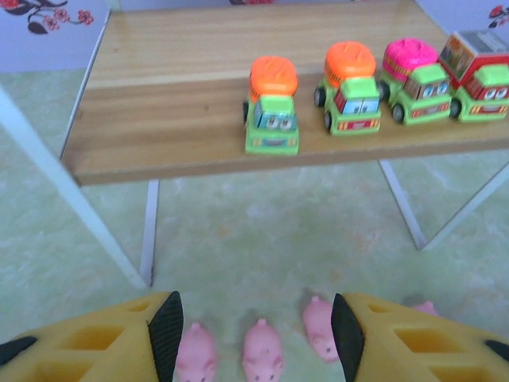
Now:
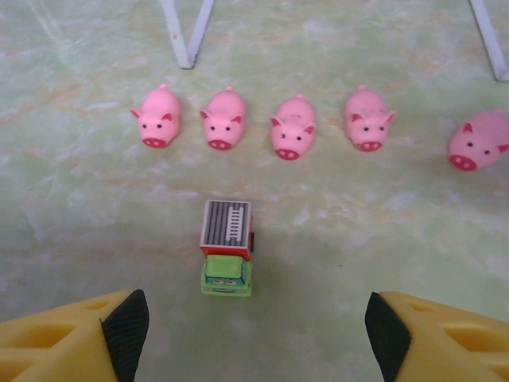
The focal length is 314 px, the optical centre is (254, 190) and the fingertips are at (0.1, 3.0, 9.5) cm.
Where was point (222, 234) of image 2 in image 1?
out of view
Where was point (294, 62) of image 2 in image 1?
[247, 259]
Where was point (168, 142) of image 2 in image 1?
out of view
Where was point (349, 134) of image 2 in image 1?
[313, 348]
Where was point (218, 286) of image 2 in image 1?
out of view
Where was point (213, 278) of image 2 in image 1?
out of view
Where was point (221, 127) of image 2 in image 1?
[196, 381]
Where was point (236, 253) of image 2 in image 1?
out of view
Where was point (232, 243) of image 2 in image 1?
out of view
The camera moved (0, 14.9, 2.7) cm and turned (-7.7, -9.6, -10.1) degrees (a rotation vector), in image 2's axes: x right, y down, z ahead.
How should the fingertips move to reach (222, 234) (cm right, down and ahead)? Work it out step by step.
In image 1: out of view, so can't triangulate
Depth by eye: about 17.2 cm
Right of the camera = (x - centre x) * depth / focal length = (222 - 254) * 17.2 / 314 = -1.8 cm
Down from the camera = (y - centre y) * depth / focal length = (234 - 190) * 17.2 / 314 = 2.4 cm
Offset = (right, down, depth) - fingertips = (-1.8, 2.4, 17.2) - (0.1, 3.0, 9.5) = (-1.9, -0.6, 7.7) cm
Between the fingers? no
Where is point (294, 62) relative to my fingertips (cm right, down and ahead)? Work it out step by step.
In image 1: (247, 259)
Lens distortion: small
Corrected for the turn = (247, 259) rotated by (7.7, 9.6, 10.1) degrees = (291, 219)
Shift in y = 219 - 62 = 157 px
Pixels from centre = 219 - 190 = 29 px
Depth = (focal length * move down - pixels from centre * move ahead) / shift = (314 * 14.9 - 29 * 2.7) / 157 = (4678.6 - 78.3) / 157 = 4600.3 / 157 = 29.3 cm
Right of the camera: about 3.8 cm
Down from the camera: about -12.1 cm
Offset = (right, down, depth) - fingertips = (3.8, -12.1, 29.3) - (0.1, 3.0, 9.5) = (3.7, -15.1, 19.8) cm
Between the fingers? no
